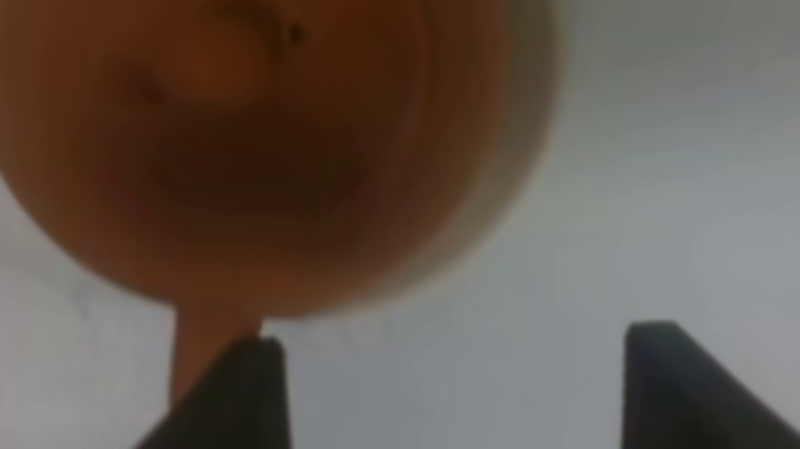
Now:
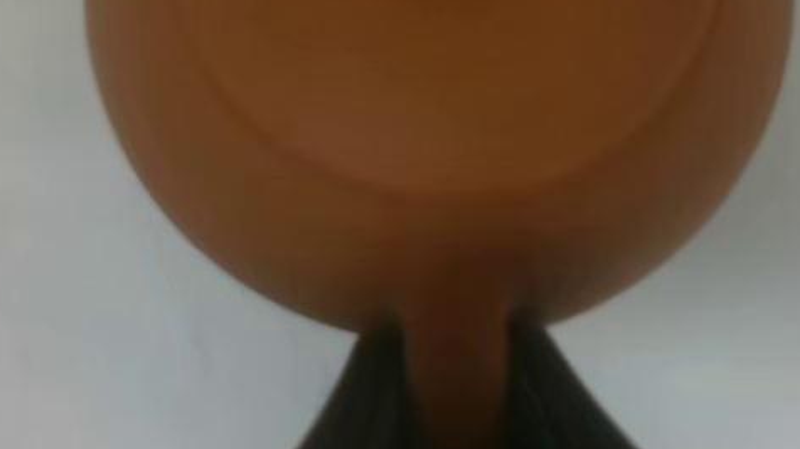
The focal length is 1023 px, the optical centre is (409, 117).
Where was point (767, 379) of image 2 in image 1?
[644, 271]
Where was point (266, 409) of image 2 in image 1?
[154, 360]
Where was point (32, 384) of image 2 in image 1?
out of view
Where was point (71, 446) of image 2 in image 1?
out of view
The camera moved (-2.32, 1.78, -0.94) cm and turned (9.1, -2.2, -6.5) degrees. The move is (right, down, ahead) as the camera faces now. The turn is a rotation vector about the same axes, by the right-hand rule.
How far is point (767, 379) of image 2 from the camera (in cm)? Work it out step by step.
In image 1: (644, 271)
Lens distortion: small
Corrected for the turn = (644, 271) rotated by (-9.1, 2.2, 6.5) degrees = (667, 474)
Disparity in x = 667 − 767 = -100 px
Pixels from centre = 667 − 409 = 258 px
Depth = (focal length × move right − pixels from centre × move ahead) ÷ disparity = (1023 × (-2.32) − 258 × (-0.94)) ÷ (-100) = (-2373.36 − (-242.52)) ÷ (-100) = -2130.84 ÷ (-100) = 21.3 cm
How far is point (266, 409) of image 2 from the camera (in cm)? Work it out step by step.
In image 1: (154, 360)
Lens distortion: small
Corrected for the turn = (154, 360) rotated by (-9.1, 2.2, 6.5) degrees = (147, 506)
Disparity in x = 147 − 266 = -119 px
Pixels from centre = 147 − 409 = -262 px
Depth = (focal length × move right − pixels from centre × move ahead) ÷ disparity = (1023 × (-2.32) − (-262) × (-0.94)) ÷ (-119) = (-2373.36 − 246.28) ÷ (-119) = -2619.64 ÷ (-119) = 22.0 cm
